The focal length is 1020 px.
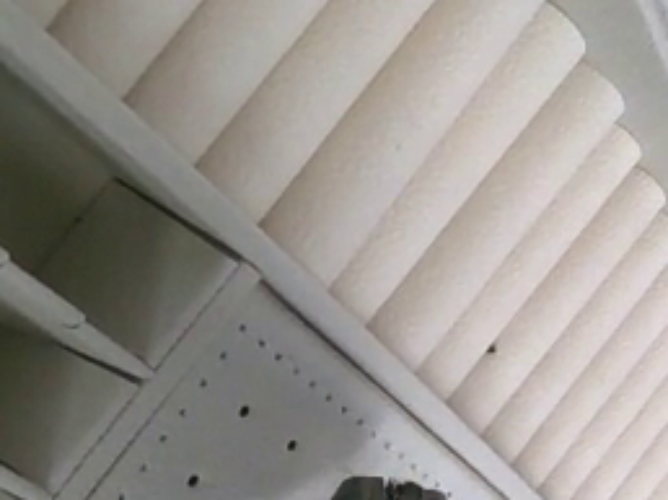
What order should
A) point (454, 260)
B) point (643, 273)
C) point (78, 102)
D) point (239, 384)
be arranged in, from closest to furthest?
1. point (78, 102)
2. point (239, 384)
3. point (454, 260)
4. point (643, 273)

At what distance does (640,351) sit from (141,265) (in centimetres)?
11.2

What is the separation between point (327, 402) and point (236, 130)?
4.2cm

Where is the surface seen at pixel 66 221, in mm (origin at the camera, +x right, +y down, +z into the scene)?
(-39, -4, 152)

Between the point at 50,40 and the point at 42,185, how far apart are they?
44 millimetres

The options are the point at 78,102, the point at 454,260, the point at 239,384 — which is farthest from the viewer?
the point at 454,260

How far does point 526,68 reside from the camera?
0.519ft

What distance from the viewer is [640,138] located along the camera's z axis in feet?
0.58

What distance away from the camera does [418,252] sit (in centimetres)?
15.8

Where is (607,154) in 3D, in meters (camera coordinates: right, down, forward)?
(0.047, -0.016, 0.176)

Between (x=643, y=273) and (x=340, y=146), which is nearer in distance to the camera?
(x=340, y=146)

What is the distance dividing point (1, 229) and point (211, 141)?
3.6 centimetres

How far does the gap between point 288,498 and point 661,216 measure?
0.09 meters

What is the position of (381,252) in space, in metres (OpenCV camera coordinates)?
(0.007, 0.001, 0.154)

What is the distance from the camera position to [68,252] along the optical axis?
0.15 metres

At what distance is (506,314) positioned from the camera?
6.95 inches

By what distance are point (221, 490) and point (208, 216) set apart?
0.137 ft

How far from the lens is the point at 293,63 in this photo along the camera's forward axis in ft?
0.45

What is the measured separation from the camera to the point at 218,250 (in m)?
0.13

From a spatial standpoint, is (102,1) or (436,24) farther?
(436,24)

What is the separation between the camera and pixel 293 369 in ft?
0.47

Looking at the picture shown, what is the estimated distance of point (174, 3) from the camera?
124 mm
